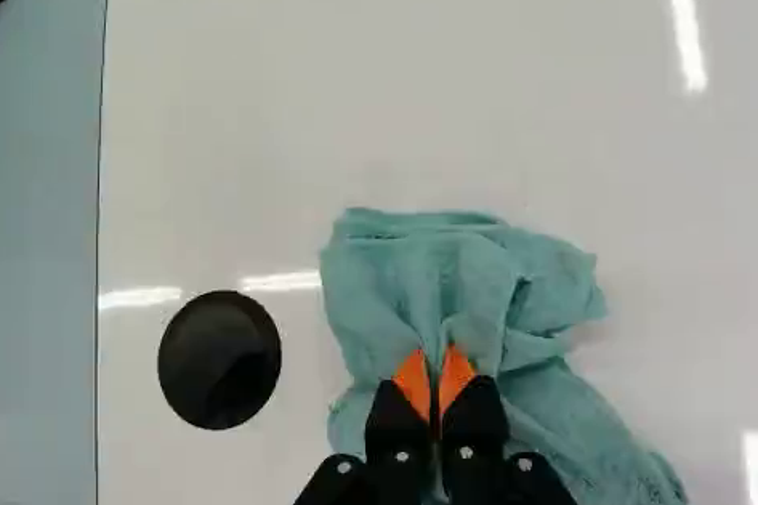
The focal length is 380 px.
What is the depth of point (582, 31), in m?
0.22
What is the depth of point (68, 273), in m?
1.22
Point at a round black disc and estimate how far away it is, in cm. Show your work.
Pixel: (218, 358)
Edges: (218, 292), (218, 428)
Apparent size = 428 − 292 = 136 px
True size ≈ 8.1 cm
Distance from the camera = focal length × true size / apparent size = 380 × 8.1 / 136 = 22.6 cm
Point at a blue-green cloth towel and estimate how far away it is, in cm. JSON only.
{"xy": [425, 281], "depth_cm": 18.3}
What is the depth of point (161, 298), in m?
0.24
